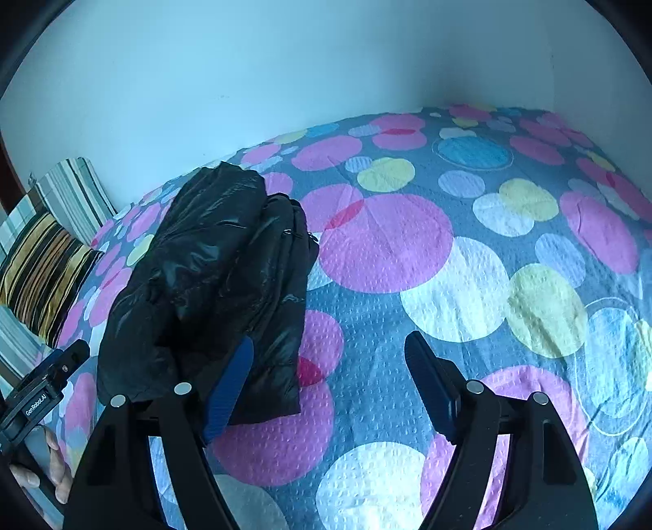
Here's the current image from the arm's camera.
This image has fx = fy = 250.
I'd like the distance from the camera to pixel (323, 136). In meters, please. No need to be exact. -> Roughly 0.56 meters from the viewpoint.
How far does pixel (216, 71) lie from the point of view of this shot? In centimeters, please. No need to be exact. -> Its depth is about 50 centimeters.
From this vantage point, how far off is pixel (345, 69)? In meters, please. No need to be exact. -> It's about 0.52 meters away.
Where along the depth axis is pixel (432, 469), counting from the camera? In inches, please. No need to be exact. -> Maybe 5 inches.
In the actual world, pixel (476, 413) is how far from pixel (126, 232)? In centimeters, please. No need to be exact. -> That's roughly 93 centimeters.
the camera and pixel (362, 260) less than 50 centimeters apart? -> Yes
